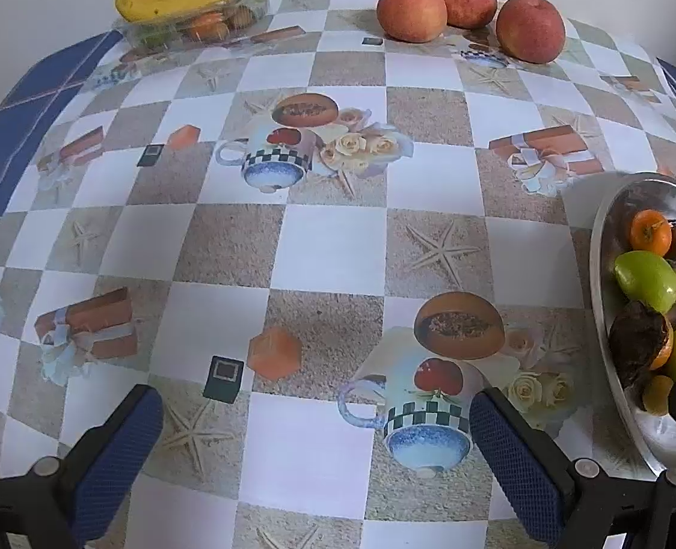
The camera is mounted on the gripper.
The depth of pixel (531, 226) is 22.8 cm.
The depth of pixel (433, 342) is 19.9 cm.
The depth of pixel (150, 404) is 9.4 cm.
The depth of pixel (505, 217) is 23.1 cm.
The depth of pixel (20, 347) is 20.5 cm.
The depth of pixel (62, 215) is 25.8 cm.
